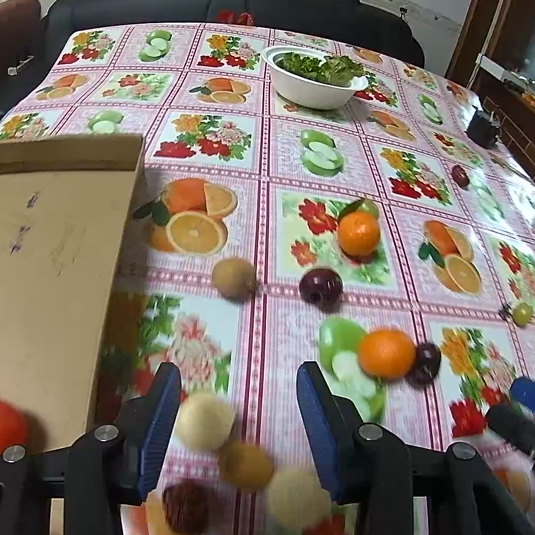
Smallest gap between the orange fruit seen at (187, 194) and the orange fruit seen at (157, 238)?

18 millimeters

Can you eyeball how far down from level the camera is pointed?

52 degrees

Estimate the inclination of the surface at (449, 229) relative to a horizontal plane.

0 degrees

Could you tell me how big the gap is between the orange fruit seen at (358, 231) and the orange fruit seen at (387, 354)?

71 millimeters

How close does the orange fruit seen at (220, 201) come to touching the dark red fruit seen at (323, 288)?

86 millimeters

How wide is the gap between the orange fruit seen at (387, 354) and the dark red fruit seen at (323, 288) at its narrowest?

31 millimeters

